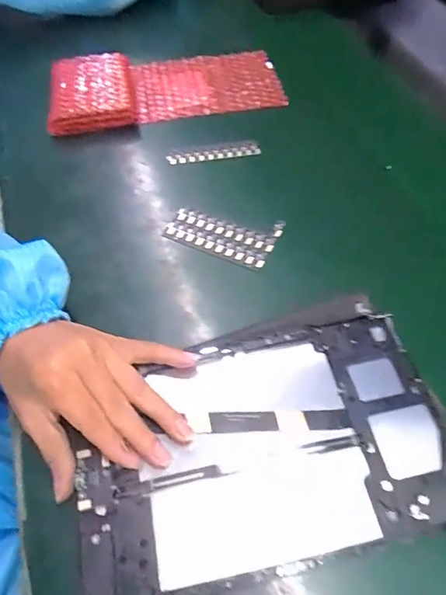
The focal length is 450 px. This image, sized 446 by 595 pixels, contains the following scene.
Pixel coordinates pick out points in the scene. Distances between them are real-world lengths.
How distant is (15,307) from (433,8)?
0.734m

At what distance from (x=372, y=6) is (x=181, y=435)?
68.9cm

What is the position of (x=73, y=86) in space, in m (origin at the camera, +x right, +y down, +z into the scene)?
(-0.168, -0.237, 0.503)

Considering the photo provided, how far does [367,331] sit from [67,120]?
1.252ft

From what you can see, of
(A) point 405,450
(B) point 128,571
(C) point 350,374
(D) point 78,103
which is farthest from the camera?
(D) point 78,103

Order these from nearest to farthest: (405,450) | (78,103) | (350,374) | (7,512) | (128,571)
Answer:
(128,571)
(405,450)
(350,374)
(7,512)
(78,103)

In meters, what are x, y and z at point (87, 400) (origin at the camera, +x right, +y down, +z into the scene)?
(-0.083, 0.063, 0.274)

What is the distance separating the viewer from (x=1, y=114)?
0.515m

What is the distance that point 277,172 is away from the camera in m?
0.575

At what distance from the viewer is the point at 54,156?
502mm

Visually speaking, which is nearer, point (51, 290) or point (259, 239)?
point (51, 290)

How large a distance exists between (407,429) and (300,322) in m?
0.104

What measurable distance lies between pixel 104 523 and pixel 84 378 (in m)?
0.087

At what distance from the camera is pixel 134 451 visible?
0.932 ft

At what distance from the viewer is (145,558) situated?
0.258 m

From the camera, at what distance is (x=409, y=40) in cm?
69.2

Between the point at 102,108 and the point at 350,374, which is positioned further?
the point at 102,108

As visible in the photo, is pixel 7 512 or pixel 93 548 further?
pixel 7 512

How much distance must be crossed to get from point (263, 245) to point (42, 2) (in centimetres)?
50.2

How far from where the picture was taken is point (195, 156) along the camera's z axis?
470 millimetres

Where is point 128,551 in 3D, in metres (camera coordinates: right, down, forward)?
(-0.055, 0.147, 0.260)

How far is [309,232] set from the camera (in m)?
0.614

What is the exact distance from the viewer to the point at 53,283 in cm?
33.4
